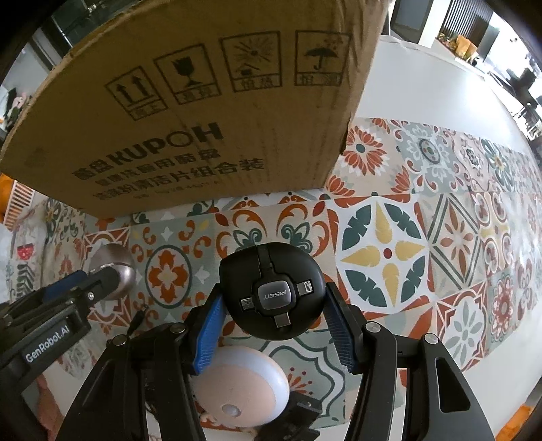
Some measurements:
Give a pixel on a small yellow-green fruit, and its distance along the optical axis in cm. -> This photo doesn't show any small yellow-green fruit.
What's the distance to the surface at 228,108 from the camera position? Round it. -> 7 centimetres
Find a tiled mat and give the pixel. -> 439,237
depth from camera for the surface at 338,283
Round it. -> 15 centimetres
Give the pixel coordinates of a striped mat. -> No striped mat in view, so I can't say.
